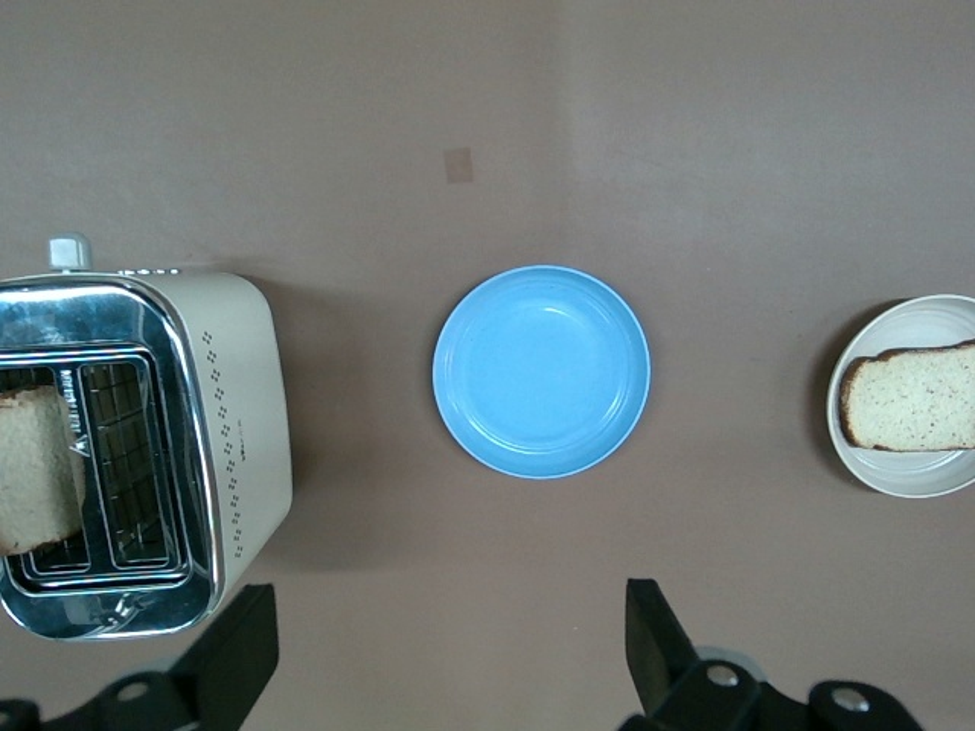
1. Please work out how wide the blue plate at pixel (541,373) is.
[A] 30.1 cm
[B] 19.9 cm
B
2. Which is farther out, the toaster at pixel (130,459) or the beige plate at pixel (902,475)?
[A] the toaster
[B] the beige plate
B
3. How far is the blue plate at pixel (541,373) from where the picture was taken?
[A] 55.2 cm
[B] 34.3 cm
A
